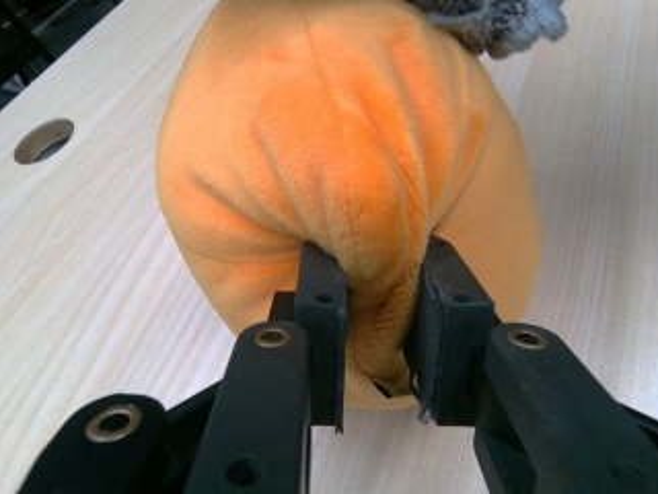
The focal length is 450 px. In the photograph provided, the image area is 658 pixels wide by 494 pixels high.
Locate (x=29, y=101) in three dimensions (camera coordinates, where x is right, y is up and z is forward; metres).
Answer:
(-0.260, 0.126, 0.390)

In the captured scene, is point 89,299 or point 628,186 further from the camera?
point 89,299

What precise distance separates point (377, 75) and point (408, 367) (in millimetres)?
60

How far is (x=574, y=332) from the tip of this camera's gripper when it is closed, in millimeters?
109

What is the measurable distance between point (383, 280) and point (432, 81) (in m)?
0.041

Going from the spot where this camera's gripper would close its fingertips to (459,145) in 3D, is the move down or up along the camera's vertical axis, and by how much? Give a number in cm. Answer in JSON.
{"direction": "up", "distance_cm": 2.9}

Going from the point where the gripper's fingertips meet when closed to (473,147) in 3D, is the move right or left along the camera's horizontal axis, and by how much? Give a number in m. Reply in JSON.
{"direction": "right", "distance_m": 0.020}

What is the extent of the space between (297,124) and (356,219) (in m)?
0.029

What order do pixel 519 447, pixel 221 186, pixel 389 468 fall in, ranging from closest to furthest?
pixel 519 447, pixel 221 186, pixel 389 468

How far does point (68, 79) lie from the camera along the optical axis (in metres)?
0.397

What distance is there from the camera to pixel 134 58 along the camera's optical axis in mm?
390

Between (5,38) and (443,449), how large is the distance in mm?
1306

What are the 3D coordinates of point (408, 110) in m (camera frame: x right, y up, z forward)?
(0.015, 0.026, 0.085)

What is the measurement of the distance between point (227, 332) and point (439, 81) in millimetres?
158

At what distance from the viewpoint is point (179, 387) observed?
0.200 metres

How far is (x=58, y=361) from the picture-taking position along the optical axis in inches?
8.80

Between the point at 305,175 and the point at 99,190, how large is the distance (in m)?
0.260

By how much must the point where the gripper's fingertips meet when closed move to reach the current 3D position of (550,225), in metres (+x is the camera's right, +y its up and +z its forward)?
(0.091, 0.018, 0.091)

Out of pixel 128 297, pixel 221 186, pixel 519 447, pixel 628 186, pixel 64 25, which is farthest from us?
pixel 64 25

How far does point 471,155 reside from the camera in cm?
9.5

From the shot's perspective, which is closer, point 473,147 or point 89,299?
point 473,147

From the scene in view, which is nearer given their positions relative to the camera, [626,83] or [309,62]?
[309,62]

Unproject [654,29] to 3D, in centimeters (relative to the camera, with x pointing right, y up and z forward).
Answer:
(19.6, 13.0, 26.2)

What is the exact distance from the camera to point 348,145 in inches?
3.12

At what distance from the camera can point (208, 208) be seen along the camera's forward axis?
9.6 cm

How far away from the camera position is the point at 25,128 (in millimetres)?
364

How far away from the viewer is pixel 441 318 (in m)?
0.076
